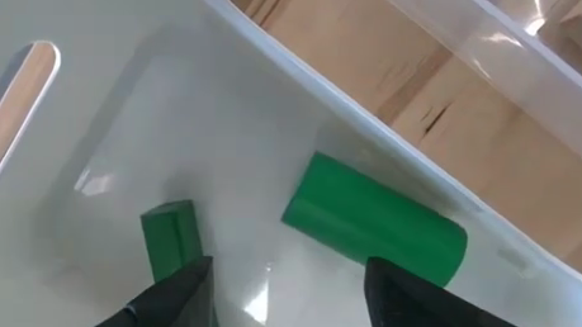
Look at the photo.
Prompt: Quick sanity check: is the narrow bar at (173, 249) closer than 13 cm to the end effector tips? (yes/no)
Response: yes

